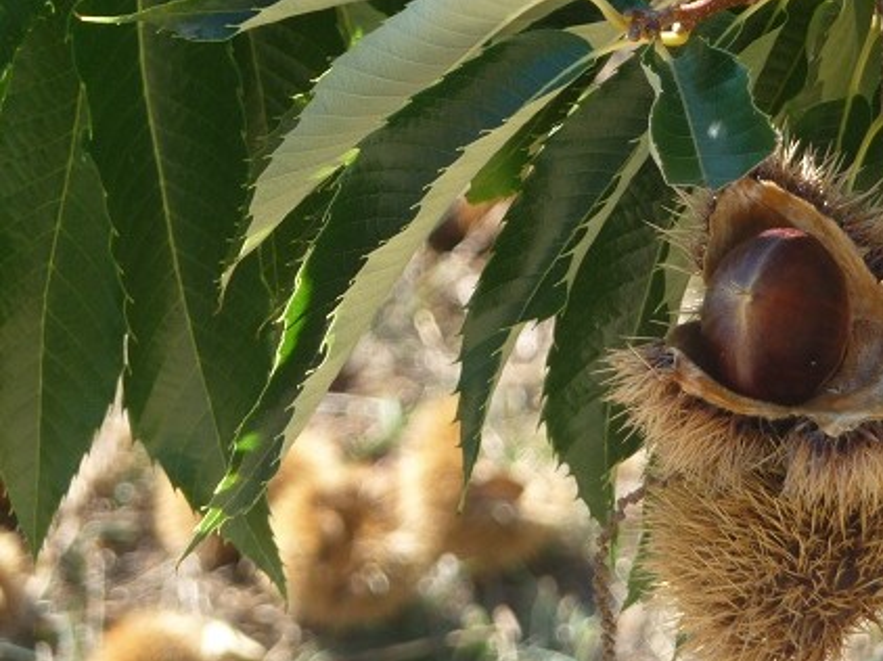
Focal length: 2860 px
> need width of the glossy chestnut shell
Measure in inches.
1.0 in.
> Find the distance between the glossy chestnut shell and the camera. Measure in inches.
18.7 in.
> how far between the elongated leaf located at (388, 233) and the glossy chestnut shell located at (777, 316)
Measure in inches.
2.7 in.
